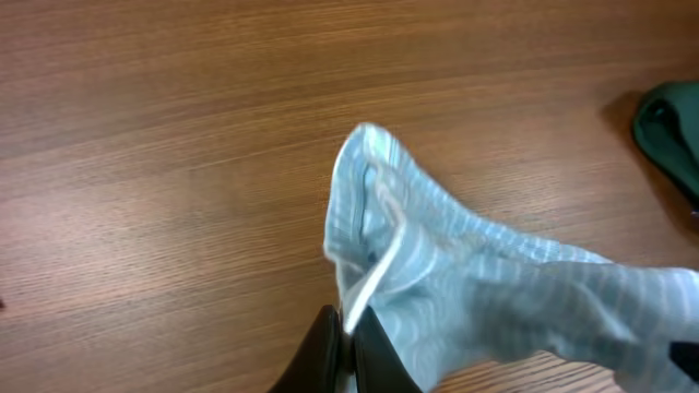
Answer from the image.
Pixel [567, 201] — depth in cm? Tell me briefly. About 36.2cm from the camera.
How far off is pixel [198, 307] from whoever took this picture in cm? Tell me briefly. Roughly 30.0cm from the viewpoint.
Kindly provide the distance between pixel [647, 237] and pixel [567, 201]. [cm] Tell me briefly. Best guess: 9.7cm.
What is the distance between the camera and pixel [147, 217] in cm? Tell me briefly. The camera is 30.5cm from pixel [147, 217].
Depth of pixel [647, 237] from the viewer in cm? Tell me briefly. Maybe 36.9cm.
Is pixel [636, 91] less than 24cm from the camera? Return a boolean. False
